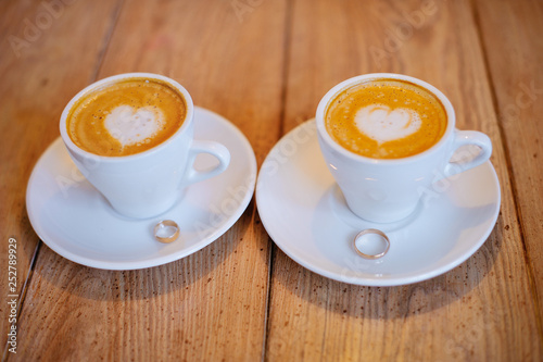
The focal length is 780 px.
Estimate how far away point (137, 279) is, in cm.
44.7
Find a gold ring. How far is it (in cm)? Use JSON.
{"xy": [380, 238], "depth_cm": 44.1}
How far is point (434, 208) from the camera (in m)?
0.46
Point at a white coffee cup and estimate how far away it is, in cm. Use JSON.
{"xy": [394, 175], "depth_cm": 41.4}
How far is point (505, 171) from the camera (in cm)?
48.4
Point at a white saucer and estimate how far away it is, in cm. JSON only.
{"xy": [335, 225], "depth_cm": 45.3}
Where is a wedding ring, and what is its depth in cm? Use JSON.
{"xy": [371, 244], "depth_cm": 43.8}
